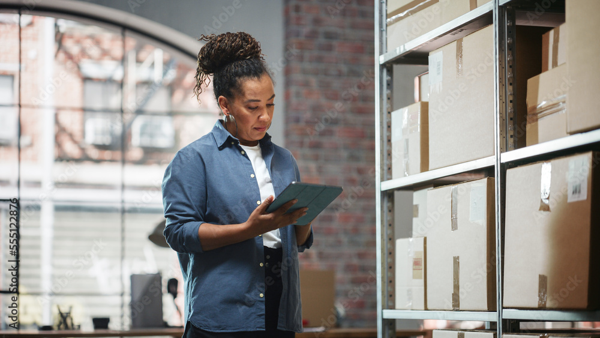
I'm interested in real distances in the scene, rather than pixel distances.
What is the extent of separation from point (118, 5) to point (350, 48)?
1.71 m

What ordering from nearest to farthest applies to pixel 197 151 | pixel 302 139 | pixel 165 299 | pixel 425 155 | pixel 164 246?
pixel 197 151
pixel 425 155
pixel 164 246
pixel 302 139
pixel 165 299

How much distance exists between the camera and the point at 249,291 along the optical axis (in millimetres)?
1462

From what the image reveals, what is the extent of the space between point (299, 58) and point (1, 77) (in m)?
4.56

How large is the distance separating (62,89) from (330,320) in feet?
20.0

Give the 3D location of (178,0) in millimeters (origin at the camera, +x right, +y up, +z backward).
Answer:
(-874, 1209, -4438)

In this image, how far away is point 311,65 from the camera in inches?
177

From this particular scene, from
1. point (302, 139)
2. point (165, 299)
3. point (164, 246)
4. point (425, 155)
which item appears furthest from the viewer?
point (165, 299)

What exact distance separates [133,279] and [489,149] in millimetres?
2135

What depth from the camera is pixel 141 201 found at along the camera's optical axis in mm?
6031

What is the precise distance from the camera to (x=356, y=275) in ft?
14.6

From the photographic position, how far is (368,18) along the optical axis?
184 inches

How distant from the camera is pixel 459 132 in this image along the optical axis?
184 centimetres

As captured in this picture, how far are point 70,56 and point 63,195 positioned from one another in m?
1.84

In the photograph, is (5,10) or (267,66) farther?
(5,10)

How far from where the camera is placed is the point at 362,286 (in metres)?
4.45

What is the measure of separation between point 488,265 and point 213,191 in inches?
30.8

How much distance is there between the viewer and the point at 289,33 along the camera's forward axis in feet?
14.7

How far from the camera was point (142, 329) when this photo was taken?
10.5ft

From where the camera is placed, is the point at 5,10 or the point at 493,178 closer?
the point at 493,178

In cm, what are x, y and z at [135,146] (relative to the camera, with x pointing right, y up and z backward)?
(-217, 30, -817)

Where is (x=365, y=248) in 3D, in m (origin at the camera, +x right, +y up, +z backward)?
(0.48, -0.58, -4.51)
